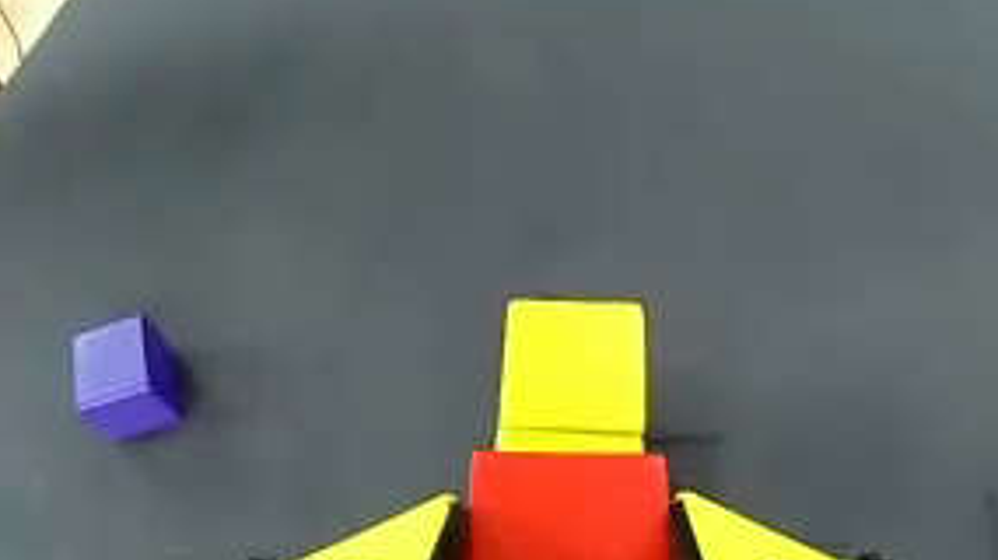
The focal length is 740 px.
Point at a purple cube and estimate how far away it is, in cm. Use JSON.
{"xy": [124, 365], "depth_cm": 20.9}
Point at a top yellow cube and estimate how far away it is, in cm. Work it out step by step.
Position in the image: (576, 358)
Endpoints: (502, 369), (646, 369)
Size in the image = 646 - 502 = 144 px
Real size ≈ 3.0 cm
Distance = focal length × real size / size in the image = 740 × 3.0 / 144 = 15.4 cm
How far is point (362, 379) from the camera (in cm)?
24.4
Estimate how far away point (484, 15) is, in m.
0.359
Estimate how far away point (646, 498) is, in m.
0.113
